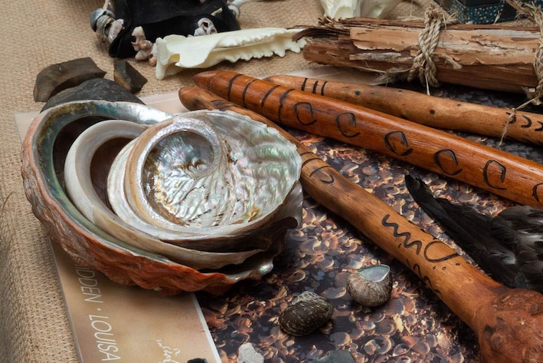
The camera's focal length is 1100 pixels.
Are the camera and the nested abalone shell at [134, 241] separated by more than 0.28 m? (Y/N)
Y
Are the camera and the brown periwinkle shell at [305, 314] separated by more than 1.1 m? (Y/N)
N
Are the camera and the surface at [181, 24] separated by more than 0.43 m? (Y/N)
Y
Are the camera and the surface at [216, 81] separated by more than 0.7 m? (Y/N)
Y
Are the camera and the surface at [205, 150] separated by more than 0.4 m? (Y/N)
Y
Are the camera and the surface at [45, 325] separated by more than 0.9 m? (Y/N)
N
